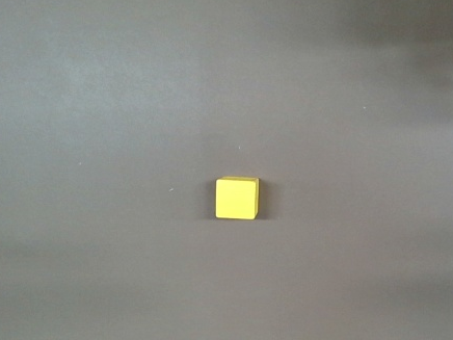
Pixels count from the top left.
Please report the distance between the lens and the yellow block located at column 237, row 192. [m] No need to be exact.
0.51

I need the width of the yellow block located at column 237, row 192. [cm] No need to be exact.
5

